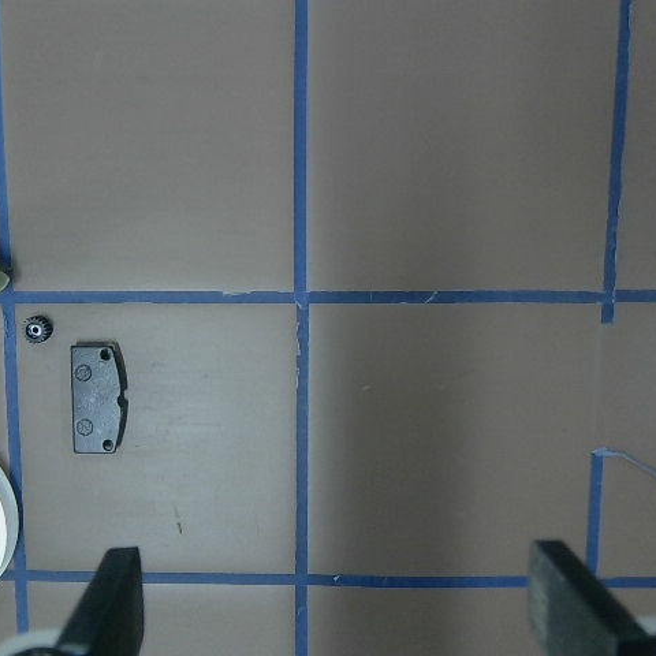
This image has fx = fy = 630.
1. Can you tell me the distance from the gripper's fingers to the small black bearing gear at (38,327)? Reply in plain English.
The gap between the jaw tips and the small black bearing gear at (38,327) is about 412 millimetres.
